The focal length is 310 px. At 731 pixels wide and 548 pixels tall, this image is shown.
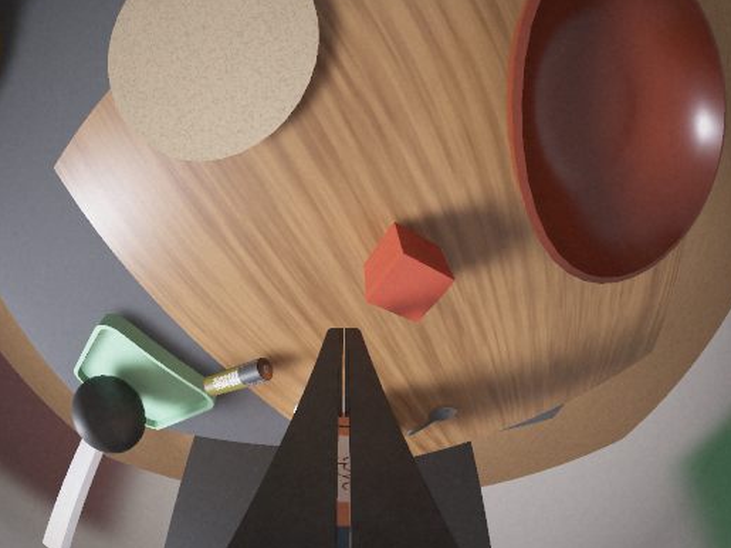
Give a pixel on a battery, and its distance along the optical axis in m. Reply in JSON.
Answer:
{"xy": [239, 376], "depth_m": 0.164}

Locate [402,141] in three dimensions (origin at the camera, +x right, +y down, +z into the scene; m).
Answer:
(0.014, -0.048, 0.105)

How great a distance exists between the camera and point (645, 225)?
0.103 metres

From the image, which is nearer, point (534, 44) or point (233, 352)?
point (534, 44)

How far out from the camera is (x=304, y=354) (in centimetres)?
17.0

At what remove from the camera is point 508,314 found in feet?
0.524

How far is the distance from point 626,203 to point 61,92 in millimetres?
271

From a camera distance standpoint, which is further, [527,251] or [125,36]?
[527,251]

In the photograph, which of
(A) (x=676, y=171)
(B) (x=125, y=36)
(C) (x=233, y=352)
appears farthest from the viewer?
(C) (x=233, y=352)

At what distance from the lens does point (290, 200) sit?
0.116m

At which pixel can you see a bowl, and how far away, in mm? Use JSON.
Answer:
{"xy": [608, 111], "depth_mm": 91}

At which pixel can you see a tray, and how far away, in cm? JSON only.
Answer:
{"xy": [142, 372], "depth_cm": 18.3}

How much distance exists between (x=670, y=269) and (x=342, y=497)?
270 millimetres

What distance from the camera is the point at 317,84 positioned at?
0.091m

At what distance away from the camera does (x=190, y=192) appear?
111 millimetres

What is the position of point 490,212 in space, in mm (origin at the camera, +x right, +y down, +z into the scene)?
(54, -26, 123)

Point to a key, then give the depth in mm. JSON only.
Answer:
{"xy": [435, 416], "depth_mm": 217}

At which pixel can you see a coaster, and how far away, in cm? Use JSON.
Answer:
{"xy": [213, 50], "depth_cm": 7.6}

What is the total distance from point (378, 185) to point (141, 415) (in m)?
0.239

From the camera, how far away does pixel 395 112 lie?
0.099 meters

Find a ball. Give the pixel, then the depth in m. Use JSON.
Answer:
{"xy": [108, 413], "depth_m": 0.150}

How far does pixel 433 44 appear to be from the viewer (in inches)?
3.31

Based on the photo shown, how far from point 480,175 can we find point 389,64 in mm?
55
